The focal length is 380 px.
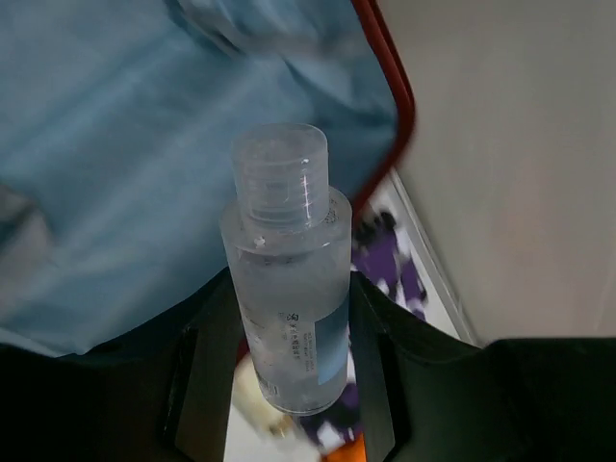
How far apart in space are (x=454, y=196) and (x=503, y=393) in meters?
0.580

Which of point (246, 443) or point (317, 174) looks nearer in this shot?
point (317, 174)

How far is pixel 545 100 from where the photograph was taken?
38.1 cm

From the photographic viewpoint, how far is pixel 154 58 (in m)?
0.327

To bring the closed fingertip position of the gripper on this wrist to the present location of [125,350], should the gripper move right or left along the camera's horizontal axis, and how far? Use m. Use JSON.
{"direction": "left", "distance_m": 0.030}

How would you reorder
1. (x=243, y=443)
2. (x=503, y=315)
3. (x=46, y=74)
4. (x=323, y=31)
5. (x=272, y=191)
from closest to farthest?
(x=272, y=191)
(x=46, y=74)
(x=323, y=31)
(x=243, y=443)
(x=503, y=315)

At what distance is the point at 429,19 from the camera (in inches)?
15.00

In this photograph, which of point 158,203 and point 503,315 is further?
point 503,315

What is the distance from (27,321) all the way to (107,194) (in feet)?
0.377

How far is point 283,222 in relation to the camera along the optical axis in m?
0.104

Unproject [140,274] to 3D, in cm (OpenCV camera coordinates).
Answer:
(-15.8, 3.5, 34.7)

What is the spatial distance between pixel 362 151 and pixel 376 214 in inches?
6.02

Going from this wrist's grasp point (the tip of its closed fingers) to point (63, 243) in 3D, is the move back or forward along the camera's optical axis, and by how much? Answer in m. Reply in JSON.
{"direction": "forward", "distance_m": 0.149}

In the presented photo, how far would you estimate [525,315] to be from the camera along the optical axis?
0.716 meters

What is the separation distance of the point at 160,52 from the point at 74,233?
0.173m

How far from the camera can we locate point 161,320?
9.3cm

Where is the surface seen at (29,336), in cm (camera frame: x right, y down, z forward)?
(-21.7, 7.7, 28.8)

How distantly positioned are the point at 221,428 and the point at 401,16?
42.4 centimetres

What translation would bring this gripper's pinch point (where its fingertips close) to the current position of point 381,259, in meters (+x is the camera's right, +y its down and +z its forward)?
(0.106, 0.016, 0.384)

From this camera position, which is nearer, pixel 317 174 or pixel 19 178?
pixel 317 174

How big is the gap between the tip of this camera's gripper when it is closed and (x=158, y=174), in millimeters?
242

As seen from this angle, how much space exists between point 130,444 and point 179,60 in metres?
0.352

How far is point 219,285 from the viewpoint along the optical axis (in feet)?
0.405

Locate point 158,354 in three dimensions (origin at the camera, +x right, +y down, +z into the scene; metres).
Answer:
(-0.028, 0.021, 0.068)

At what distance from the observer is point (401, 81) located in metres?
0.374

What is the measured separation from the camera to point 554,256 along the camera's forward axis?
554 mm

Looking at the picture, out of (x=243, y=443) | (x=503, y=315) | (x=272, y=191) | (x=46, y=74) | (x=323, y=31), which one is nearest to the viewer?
(x=272, y=191)
